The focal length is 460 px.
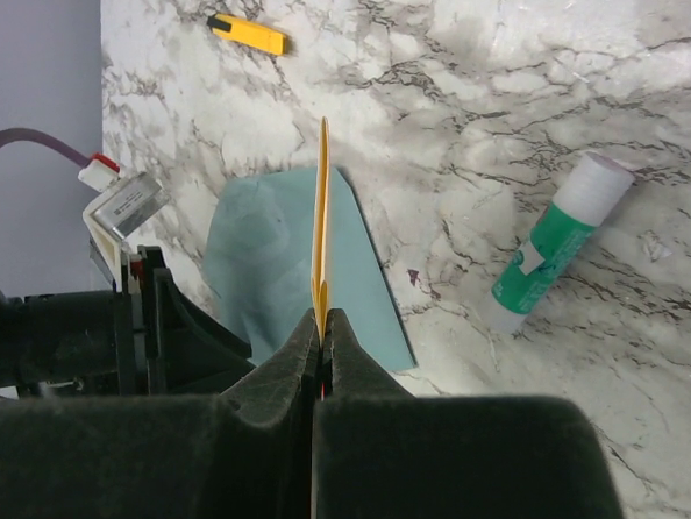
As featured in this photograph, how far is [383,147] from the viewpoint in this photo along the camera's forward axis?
0.25 meters

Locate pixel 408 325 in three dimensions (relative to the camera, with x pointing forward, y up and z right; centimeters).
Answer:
(26.1, -3.8, 3.6)

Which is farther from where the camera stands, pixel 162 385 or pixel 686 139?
pixel 162 385

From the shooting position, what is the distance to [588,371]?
0.19 metres

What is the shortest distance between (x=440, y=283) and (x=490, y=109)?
0.292 feet

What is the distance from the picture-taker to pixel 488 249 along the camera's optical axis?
8.54 inches

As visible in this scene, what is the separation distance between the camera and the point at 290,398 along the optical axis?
7.8 centimetres

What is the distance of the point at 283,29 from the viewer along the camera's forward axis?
0.30 m

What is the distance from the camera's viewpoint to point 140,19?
45.5 cm

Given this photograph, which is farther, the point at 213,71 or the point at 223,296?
the point at 223,296

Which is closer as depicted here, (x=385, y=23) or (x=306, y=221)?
(x=385, y=23)

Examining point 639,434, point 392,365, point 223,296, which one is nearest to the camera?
point 639,434

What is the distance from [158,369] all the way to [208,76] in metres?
0.24

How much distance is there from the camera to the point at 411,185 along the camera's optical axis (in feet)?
0.80

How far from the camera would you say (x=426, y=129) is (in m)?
0.23

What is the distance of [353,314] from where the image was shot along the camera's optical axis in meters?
0.29

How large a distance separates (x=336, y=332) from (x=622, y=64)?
0.476 ft

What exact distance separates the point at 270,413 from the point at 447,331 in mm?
186

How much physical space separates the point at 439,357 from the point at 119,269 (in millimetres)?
202

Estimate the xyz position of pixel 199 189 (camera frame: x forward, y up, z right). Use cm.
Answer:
(41.9, 6.5, -13.4)

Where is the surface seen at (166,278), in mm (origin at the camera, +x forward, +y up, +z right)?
(276, -12, -108)

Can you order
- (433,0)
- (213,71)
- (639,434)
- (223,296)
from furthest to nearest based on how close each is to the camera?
1. (223,296)
2. (213,71)
3. (433,0)
4. (639,434)

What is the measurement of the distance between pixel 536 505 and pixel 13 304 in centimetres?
32.4
